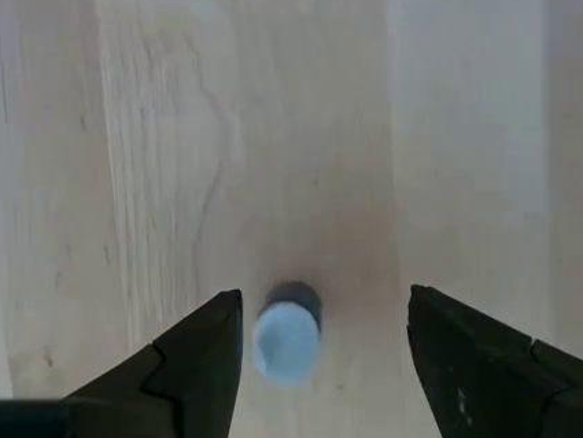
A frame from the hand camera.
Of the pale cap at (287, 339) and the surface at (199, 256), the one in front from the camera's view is the pale cap at (287, 339).
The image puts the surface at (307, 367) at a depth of 0.110 m.
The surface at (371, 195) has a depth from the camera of 0.131 m.
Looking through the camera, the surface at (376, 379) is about 0.137 m away.
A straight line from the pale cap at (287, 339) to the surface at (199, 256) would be 0.043 m long.
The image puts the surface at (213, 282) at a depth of 0.138 m.
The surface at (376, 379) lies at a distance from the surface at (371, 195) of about 0.057 m.
